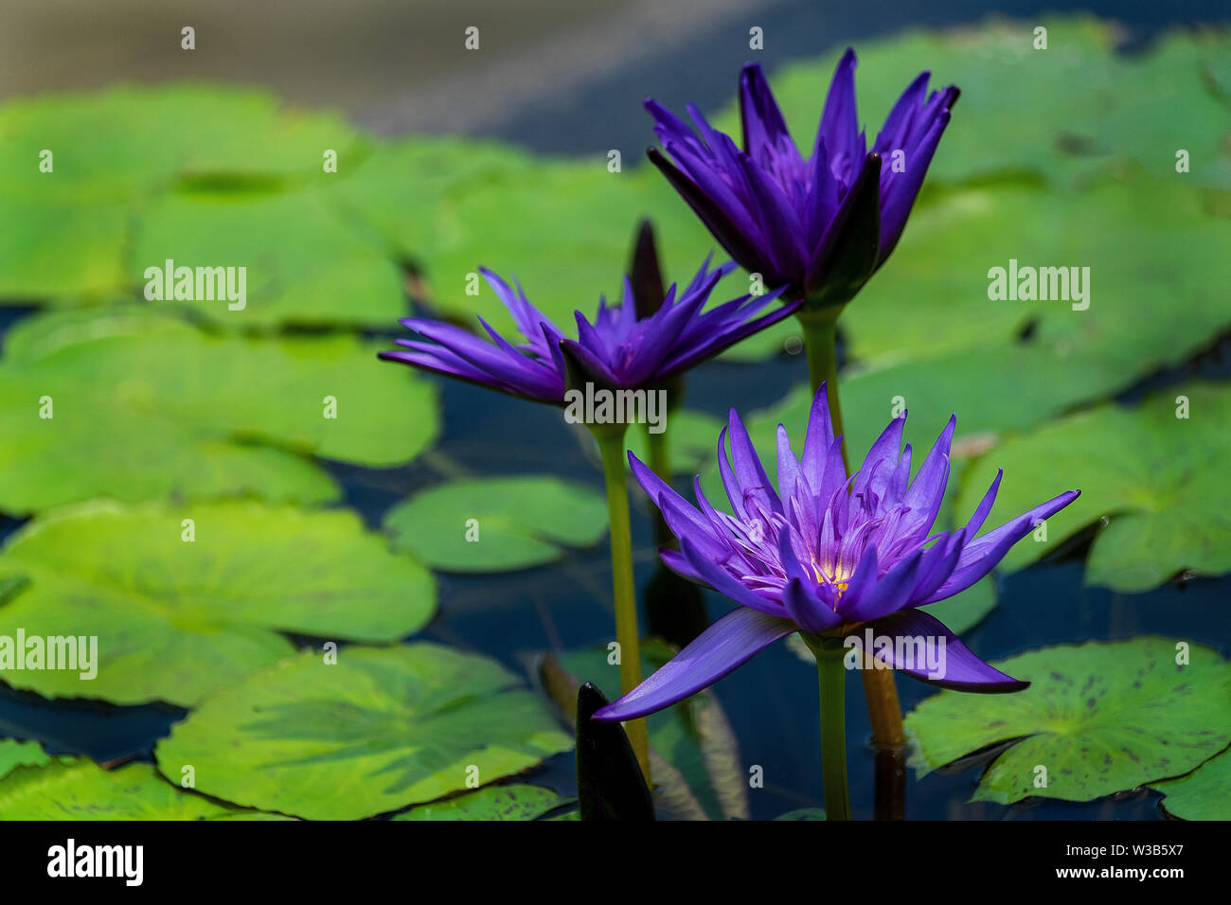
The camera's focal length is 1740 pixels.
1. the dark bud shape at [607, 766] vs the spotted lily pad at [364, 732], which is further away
spotted lily pad
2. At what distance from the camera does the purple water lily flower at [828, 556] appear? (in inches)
22.2
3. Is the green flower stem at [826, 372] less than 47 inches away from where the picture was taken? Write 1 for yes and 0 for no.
1
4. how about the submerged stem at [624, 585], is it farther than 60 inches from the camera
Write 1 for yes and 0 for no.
0
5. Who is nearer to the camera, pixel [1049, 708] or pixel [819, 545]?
pixel [819, 545]
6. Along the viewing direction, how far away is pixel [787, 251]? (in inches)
24.3
